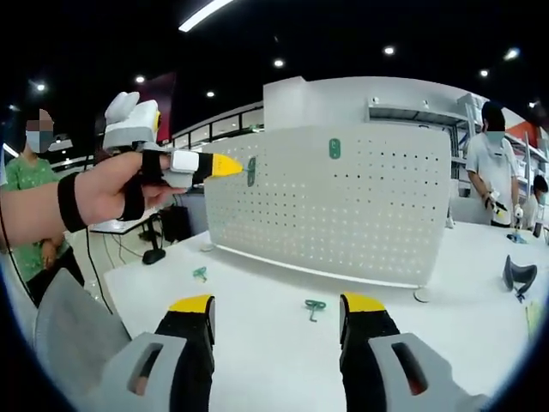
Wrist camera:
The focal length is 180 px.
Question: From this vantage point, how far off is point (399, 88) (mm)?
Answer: 1788 mm.

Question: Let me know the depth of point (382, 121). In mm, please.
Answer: 2080 mm.

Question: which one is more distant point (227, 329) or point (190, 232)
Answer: Point (190, 232).

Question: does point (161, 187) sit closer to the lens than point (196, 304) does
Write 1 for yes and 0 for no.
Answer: 0

